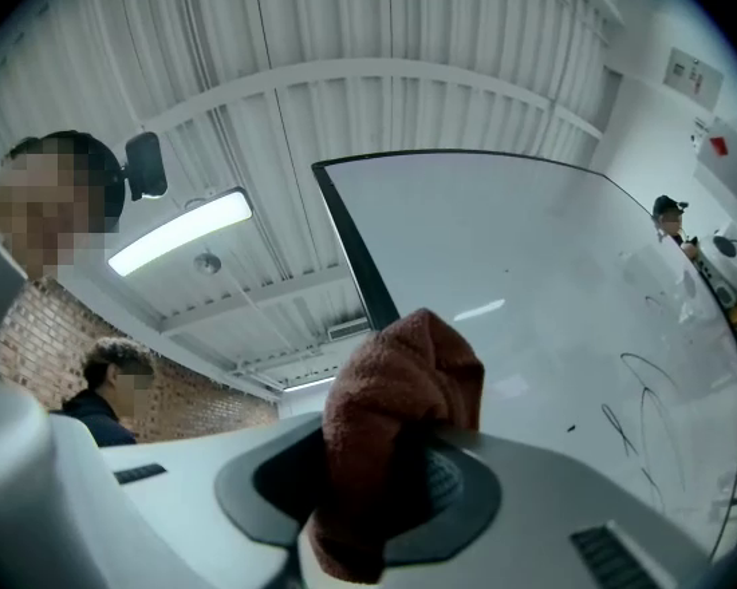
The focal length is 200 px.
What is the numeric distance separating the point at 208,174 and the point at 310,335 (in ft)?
8.17

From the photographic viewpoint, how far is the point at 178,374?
1.72 m

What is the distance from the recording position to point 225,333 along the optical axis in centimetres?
228.1

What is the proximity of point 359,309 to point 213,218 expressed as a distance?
2.23 m

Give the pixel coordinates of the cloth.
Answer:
[394,411]

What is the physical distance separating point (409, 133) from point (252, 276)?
1.86 meters

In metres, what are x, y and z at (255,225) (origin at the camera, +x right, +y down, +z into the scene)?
(-0.909, -0.571, 1.469)

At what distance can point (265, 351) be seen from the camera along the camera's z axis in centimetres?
288.1

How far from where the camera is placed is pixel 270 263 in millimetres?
1800

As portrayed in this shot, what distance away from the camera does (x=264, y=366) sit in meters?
2.81

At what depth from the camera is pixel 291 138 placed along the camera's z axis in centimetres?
109.3

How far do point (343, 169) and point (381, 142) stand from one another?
1367mm

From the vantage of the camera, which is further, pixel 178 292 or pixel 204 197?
pixel 178 292

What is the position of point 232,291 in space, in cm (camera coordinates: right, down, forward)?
(-142.3, -5.1, 187.3)

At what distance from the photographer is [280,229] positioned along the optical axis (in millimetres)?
1581

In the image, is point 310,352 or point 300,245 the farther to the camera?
point 310,352

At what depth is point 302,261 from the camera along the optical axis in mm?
1927
